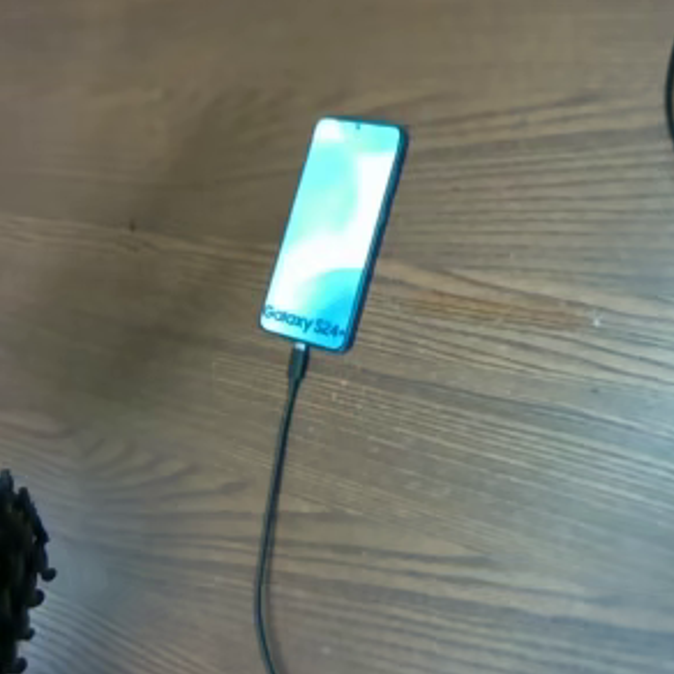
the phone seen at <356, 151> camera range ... 52cm.
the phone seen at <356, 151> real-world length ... 16cm.
